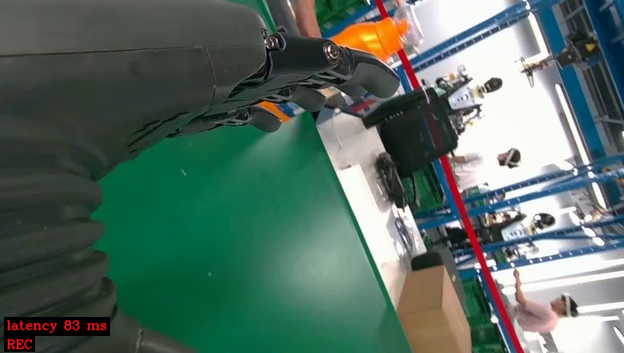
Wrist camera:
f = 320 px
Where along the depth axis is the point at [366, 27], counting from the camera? 47.2 cm.
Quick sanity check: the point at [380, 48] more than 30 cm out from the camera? Yes.
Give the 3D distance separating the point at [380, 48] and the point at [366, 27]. 3.7 cm.
